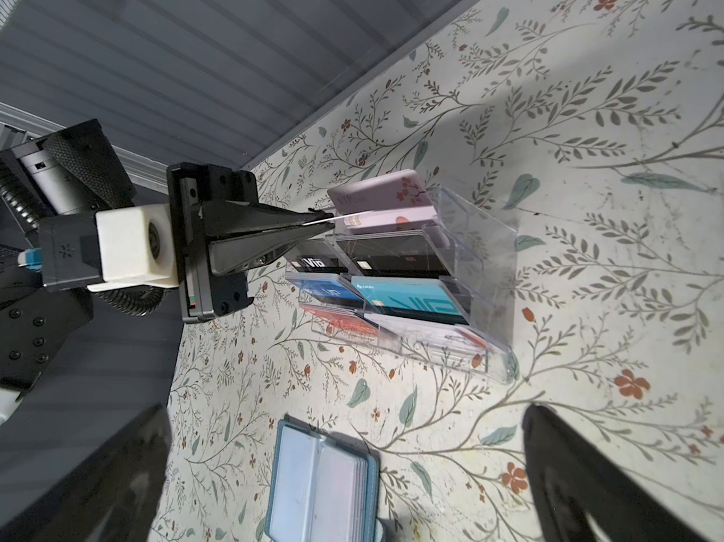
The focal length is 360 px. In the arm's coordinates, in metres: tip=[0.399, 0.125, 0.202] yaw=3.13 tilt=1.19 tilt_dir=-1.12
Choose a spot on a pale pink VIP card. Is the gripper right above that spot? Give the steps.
Pale pink VIP card: pixel (393, 190)
Where the gripper would land: (586, 429)
Gap right in the image ≈ -0.042 m
Gap up in the image ≈ 0.128 m
Image right, in the arm's axes = (cos(yaw), sin(yaw)) = (cos(3.13), sin(3.13)) = (-1.000, 0.012)
Image up, in the arm's axes = (-sin(yaw), cos(yaw)) = (-0.012, -1.000)
Move = gap right * image right + gap up * image up = -0.042 * (-1.000, 0.012) + 0.128 * (-0.012, -1.000) = (0.040, -0.129) m
Goal = tip + move = (0.399, 0.125) + (0.040, -0.129) = (0.439, -0.004) m
Distance to move = sqrt(0.040^2 + (-0.129)^2) = 0.135 m
Lined up (within 0.02 m)? 0.135 >= 0.02, so no
